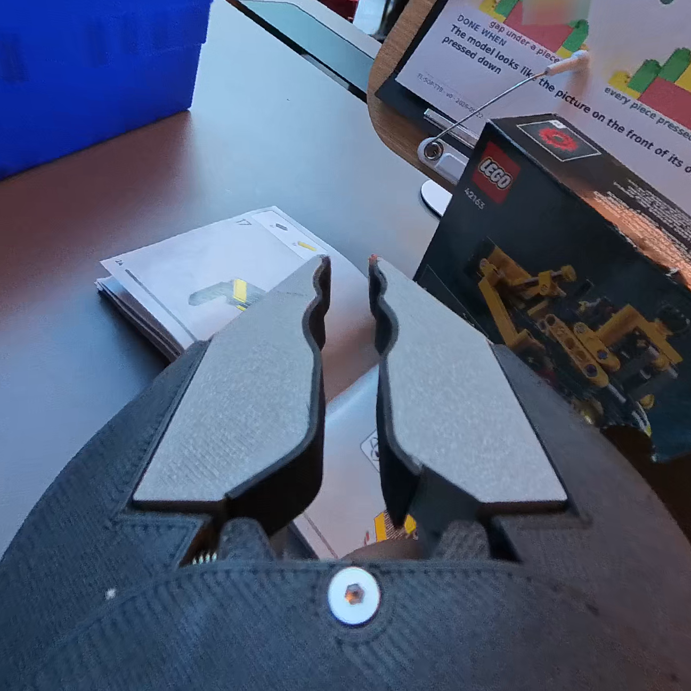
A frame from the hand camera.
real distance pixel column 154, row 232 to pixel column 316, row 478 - 207 millimeters
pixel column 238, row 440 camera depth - 75 millimeters
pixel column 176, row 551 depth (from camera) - 61 millimeters
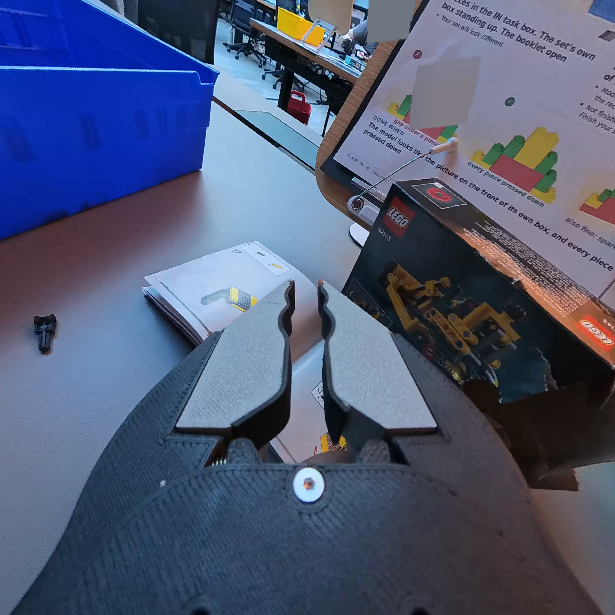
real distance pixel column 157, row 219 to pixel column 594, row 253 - 371 millimeters
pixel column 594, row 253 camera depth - 197 millimeters
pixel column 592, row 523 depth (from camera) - 190 millimeters
